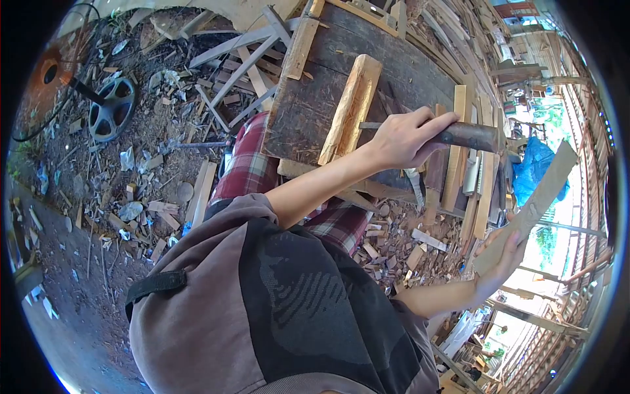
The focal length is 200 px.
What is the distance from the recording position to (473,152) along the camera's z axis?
50.1 cm

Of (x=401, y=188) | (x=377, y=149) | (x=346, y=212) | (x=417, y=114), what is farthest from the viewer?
(x=346, y=212)

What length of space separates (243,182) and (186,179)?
623 millimetres

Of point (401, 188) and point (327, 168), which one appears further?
point (401, 188)

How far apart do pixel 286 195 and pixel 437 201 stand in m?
0.394

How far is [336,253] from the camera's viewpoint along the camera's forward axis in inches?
13.23

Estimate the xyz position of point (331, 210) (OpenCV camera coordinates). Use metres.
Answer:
(0.058, 0.028, 0.631)

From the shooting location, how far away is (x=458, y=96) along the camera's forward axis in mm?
452

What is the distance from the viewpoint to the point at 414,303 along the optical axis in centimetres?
32.6

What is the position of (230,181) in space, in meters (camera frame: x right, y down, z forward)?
(-0.200, -0.048, 0.459)

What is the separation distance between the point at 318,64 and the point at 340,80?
2.15 inches

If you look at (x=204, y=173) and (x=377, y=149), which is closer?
(x=377, y=149)

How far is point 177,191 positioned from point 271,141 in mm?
793

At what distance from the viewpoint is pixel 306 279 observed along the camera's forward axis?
0.203 meters

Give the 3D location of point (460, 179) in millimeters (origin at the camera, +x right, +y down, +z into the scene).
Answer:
(440, -67, 481)

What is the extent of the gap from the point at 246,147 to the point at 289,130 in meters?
0.217

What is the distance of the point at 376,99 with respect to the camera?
1.257ft

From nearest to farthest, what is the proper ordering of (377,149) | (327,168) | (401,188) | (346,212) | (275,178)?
(377,149) < (327,168) < (401,188) < (275,178) < (346,212)

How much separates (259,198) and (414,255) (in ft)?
5.204

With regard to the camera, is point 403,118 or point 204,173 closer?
point 403,118

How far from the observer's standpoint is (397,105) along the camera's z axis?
1.314 feet

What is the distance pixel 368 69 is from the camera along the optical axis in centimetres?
32.6

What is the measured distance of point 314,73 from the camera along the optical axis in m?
0.329
